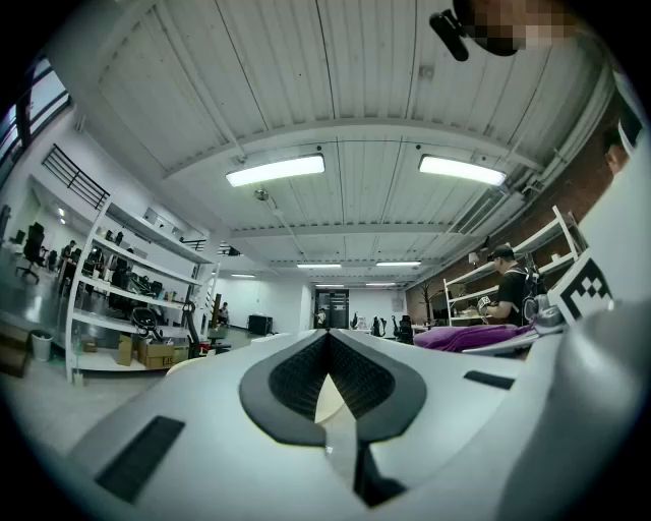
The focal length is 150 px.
### Which is at less depth: the surface at (x=397, y=261) or the surface at (x=346, y=324)?
surface at (x=397, y=261)

### how far is it the surface at (x=397, y=261) to the surface at (x=226, y=286)
Use m. A rough figure will do. Number only.
6.4

### Which object, the surface at (x=439, y=305) or the surface at (x=330, y=185), has more distance to the camera?
surface at (x=439, y=305)

### Which sits further from the lens, the surface at (x=387, y=243) or the surface at (x=283, y=134)?
surface at (x=387, y=243)

